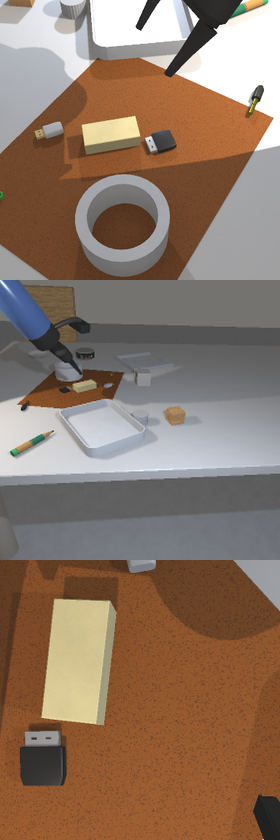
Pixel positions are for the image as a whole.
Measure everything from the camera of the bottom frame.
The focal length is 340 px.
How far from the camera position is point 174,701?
0.714 ft

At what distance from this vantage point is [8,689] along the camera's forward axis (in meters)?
0.234

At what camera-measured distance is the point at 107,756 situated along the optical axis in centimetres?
21.9

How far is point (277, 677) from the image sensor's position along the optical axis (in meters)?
0.211

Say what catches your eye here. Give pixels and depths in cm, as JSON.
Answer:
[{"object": "plug", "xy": [43, 758], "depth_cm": 21.6}, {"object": "block", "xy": [78, 660], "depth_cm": 20.7}]

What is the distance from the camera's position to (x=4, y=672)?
0.772ft

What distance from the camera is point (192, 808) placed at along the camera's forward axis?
20.8 cm

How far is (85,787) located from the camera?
0.218m
